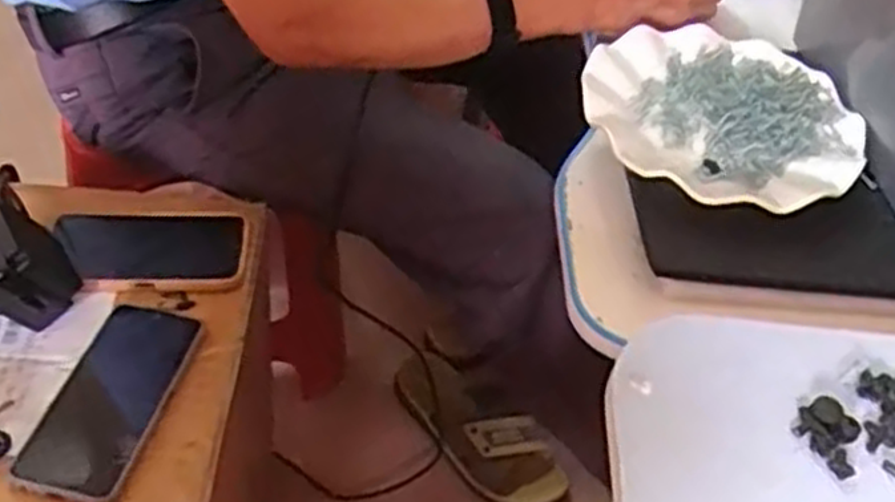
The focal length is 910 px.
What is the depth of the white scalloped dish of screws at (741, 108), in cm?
61.4
